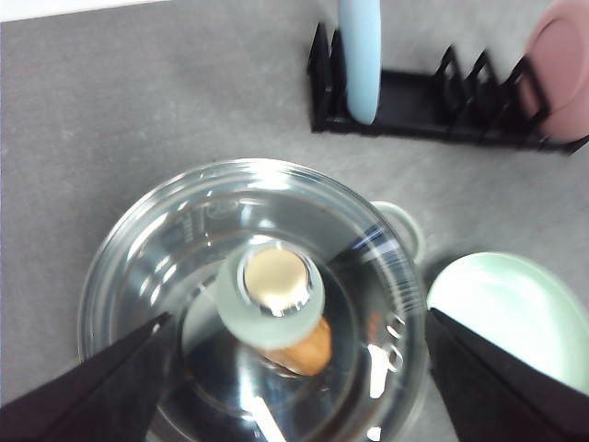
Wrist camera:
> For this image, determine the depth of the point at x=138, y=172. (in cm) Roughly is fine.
49 centimeters.
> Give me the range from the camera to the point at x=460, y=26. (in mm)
746 millimeters.
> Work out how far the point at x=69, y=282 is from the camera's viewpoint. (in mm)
418 millimeters.
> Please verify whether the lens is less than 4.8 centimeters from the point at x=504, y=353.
No.
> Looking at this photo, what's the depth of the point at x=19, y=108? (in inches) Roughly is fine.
20 inches.
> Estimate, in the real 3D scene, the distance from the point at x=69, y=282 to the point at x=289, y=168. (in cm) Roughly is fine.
25 centimeters.
